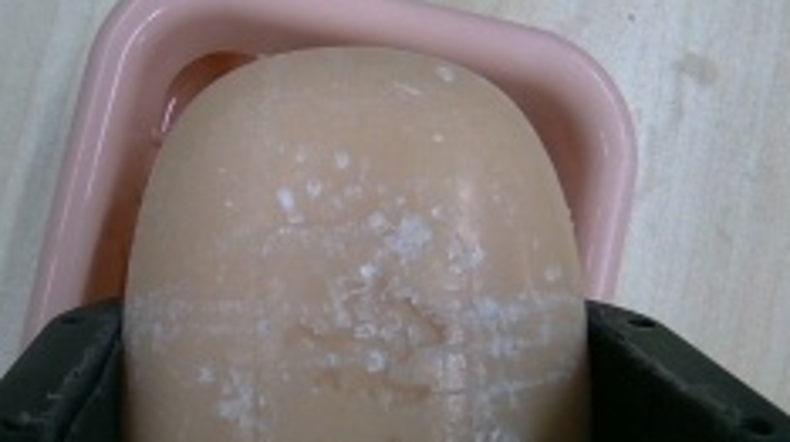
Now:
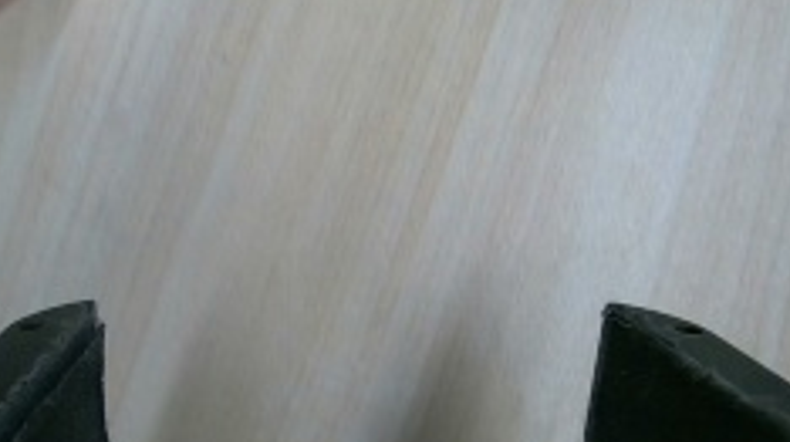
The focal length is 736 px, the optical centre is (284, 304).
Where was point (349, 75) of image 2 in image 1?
out of view
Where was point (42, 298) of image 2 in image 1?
out of view
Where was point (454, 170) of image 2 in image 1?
out of view
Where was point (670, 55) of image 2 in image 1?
out of view
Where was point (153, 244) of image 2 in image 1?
out of view
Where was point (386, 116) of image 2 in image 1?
out of view
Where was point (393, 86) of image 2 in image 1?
out of view
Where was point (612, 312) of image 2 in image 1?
on the gripper
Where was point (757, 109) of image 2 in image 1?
out of view
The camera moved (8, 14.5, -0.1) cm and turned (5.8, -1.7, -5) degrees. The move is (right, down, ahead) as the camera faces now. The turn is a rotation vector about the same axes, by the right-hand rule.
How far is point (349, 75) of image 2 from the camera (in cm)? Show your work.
Match in image 1: out of view, so can't triangulate
Estimated depth ≈ 13.2 cm
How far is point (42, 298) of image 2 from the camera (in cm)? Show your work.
Match in image 1: out of view, so can't triangulate
Estimated depth ≈ 12.8 cm
